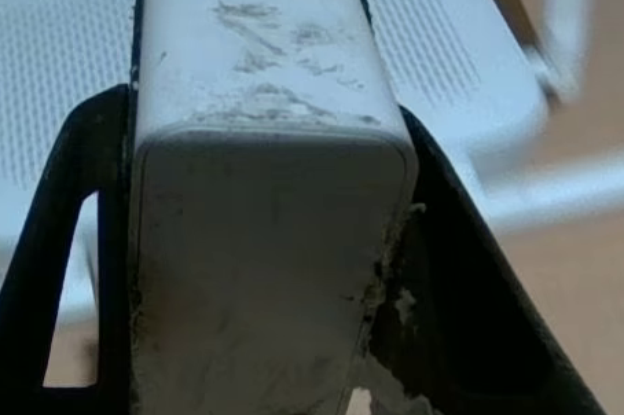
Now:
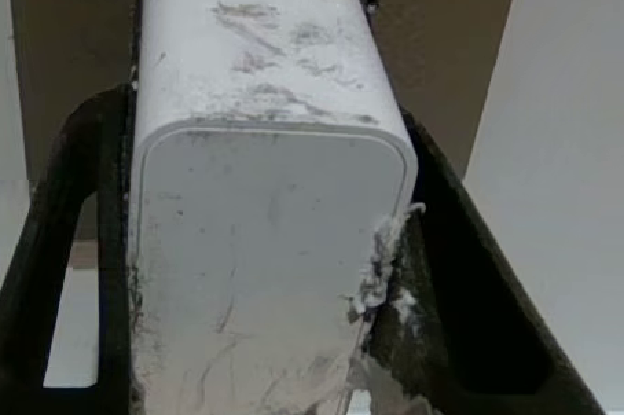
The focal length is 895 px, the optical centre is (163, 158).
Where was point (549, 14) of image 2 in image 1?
out of view
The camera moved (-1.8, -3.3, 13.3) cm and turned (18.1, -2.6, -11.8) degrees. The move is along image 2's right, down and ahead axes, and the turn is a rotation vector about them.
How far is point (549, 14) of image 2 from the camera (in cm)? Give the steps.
In image 1: out of view, so can't triangulate
Depth by eye ~ 16.5 cm
